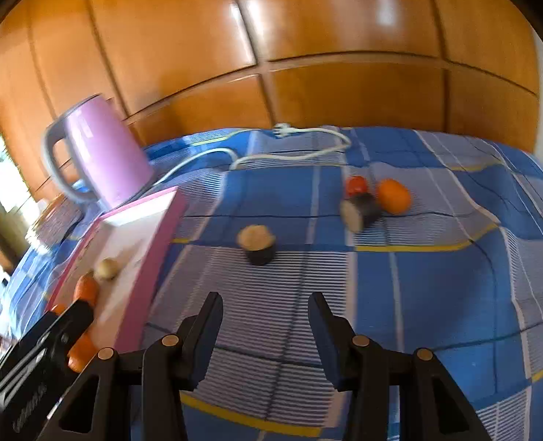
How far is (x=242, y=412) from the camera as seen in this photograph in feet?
0.34

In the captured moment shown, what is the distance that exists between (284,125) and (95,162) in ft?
1.25

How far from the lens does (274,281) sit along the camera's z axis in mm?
187

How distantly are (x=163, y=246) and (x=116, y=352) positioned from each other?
18.4 cm

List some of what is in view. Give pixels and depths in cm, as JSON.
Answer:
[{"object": "orange fruit", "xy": [393, 195], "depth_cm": 20.5}, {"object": "red fruit", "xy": [357, 184], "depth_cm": 23.8}]

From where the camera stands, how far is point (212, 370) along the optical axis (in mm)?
130

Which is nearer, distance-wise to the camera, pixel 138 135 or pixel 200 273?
pixel 200 273

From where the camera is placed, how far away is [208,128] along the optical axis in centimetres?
48.6

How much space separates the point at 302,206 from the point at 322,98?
0.28 m

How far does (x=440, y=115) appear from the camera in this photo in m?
0.35

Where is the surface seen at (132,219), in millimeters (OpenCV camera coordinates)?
(-229, -5, 323)

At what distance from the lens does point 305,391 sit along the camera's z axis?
0.358 feet

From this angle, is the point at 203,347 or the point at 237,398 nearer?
the point at 203,347

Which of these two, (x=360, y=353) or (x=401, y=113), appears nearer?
(x=360, y=353)

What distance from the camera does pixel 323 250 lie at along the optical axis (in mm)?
204

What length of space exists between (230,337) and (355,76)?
1.533 ft

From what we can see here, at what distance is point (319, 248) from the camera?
0.678ft

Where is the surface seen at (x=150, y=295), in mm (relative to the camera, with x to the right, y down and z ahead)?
(-118, 72, 188)
